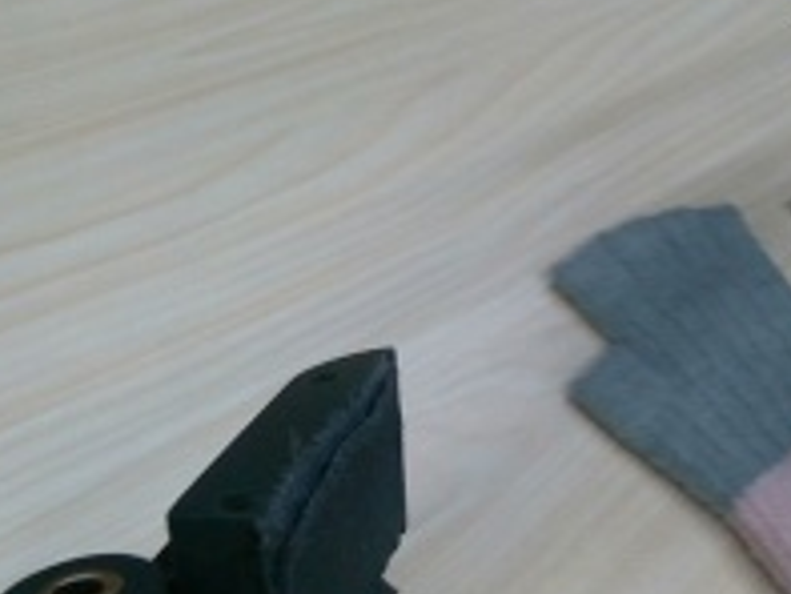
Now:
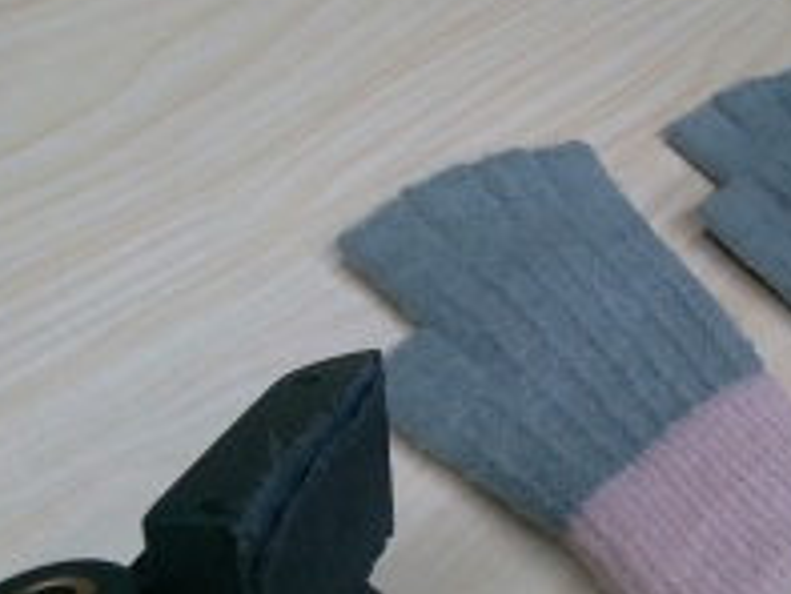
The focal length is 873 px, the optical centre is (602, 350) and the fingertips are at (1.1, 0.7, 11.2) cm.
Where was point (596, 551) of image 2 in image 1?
[755, 527]
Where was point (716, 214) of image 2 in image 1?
out of view
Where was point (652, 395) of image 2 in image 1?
out of view
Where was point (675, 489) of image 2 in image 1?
out of view
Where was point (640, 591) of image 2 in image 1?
[790, 560]
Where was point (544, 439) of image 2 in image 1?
[713, 438]
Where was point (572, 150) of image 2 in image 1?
[725, 211]
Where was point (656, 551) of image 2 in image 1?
out of view
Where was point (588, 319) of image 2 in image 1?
[742, 348]
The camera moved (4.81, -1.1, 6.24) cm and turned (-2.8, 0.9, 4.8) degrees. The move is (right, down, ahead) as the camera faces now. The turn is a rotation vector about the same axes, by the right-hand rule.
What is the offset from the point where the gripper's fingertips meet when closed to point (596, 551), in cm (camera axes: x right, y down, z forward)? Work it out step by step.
Match in image 1: (755, 527)
Lens distortion: small
Corrected for the turn = (755, 527) rotated by (2.8, -0.9, -4.8) degrees = (752, 470)
Parallax in x = 752 - 596 = 156 px
Pixels from centre = 752 - 602 = 150 px
Depth = (focal length · move right - pixels from centre · move ahead) / parallax = (873 · 4.81 - 150 · 6.24) / 156 = (4199.13 - 936) / 156 = 3263.13 / 156 = 20.9 cm
Right of the camera = (x - centre x) · depth / focal length = (596 - 602) · 20.9 / 873 = -0.1 cm
Down from the camera = (y - centre y) · depth / focal length = (551 - 350) · 20.9 / 873 = 4.8 cm
Offset = (right, down, depth) - fingertips = (-0.1, 4.8, 20.9) - (1.1, 0.7, 11.2) = (-1.2, 4.1, 9.7) cm
Between the fingers? no
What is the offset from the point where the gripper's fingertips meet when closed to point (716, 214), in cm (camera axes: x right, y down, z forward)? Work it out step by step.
Match in image 1: out of view, so can't triangulate
Estimated depth ≈ 29.0 cm
Right of the camera = (x - centre x) · depth / focal length = (716 - 602) · 29.0 / 873 = 3.8 cm
Down from the camera = (y - centre y) · depth / focal length = (214 - 350) · 29.0 / 873 = -4.5 cm
Offset = (right, down, depth) - fingertips = (3.8, -4.5, 29.0) - (1.1, 0.7, 11.2) = (2.7, -5.2, 17.8) cm
Between the fingers? no
